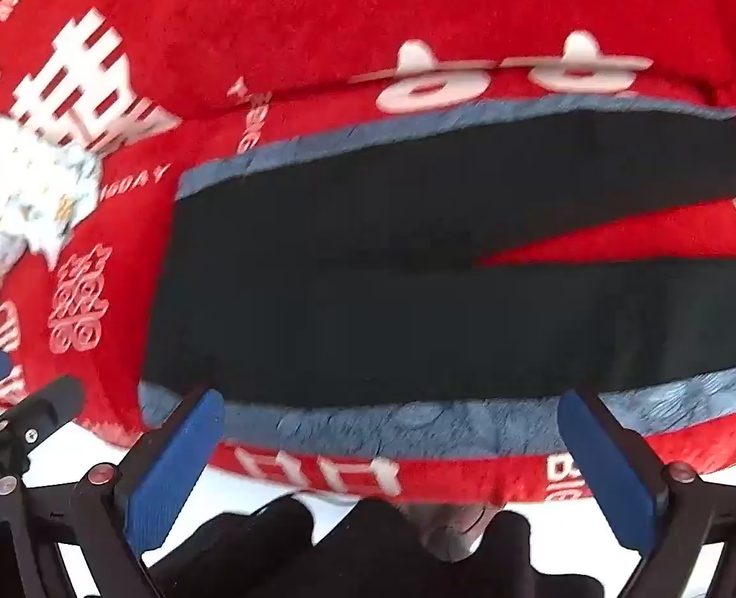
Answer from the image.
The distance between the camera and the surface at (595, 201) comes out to 34 centimeters.
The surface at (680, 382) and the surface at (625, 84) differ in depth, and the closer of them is the surface at (680, 382).
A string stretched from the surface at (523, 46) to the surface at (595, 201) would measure 22 centimeters.
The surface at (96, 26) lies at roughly 40 centimeters from the camera.
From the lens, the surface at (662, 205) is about 33 centimeters away.
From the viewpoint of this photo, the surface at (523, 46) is 39 centimeters away.
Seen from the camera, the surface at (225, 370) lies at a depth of 39 centimeters.
